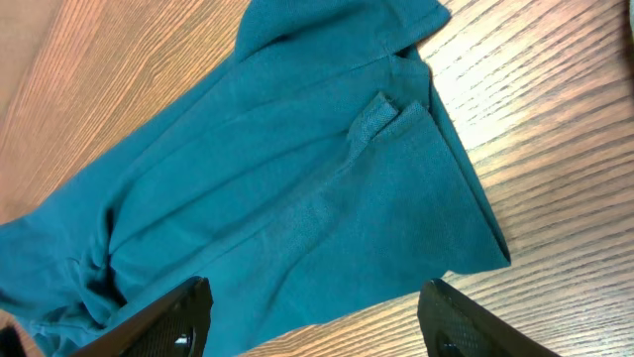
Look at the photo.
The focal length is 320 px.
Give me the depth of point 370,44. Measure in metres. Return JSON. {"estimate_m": 0.199}
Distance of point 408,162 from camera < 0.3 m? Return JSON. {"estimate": true}
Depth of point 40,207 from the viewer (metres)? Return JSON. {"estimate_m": 0.457}
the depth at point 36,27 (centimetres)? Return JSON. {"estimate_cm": 40.2}
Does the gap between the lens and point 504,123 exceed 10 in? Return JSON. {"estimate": false}
